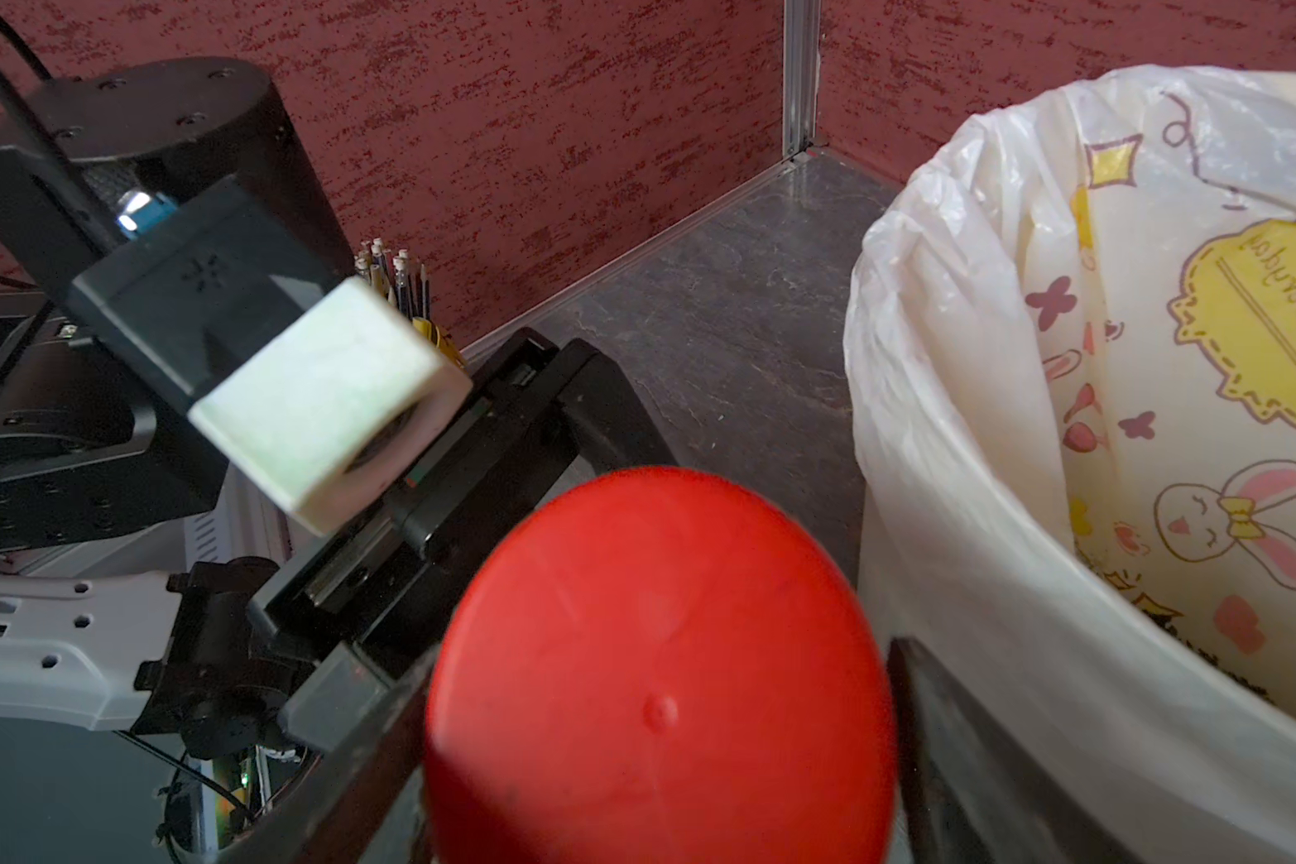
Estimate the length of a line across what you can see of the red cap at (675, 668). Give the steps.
True span ≈ 5.7 cm
Endpoints: (436, 668), (881, 668)
Apparent span = 881 - 436 = 445 px
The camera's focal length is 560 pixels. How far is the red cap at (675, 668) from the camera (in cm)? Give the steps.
Depth = focal length × true span / apparent span = 560 × 5.7 / 445 = 7.2 cm
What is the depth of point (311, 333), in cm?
9.7
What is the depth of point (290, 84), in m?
0.46
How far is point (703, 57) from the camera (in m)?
0.67
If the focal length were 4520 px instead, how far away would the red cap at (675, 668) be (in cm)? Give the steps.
Depth = focal length × true span / apparent span = 4520 × 5.7 / 445 = 57.9 cm
